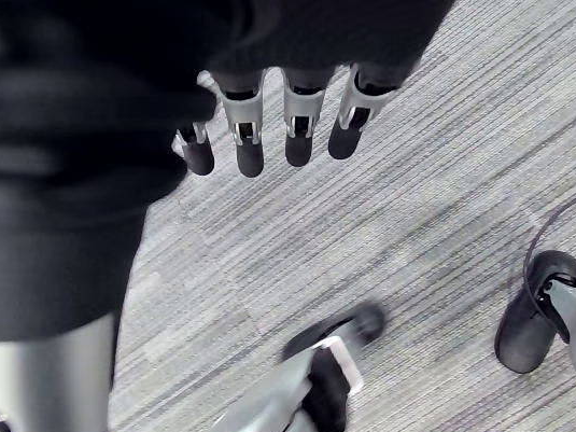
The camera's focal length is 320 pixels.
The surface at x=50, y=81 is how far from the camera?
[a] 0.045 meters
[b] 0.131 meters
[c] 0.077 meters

[a]

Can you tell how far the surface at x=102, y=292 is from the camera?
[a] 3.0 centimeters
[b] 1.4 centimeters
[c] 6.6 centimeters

[c]

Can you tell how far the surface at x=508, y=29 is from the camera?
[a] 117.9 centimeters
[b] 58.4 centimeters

[b]

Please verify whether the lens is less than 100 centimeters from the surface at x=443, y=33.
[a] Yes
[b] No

[a]

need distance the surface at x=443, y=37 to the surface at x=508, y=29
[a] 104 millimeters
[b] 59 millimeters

[a]

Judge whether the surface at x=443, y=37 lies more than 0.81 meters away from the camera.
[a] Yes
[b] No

[b]

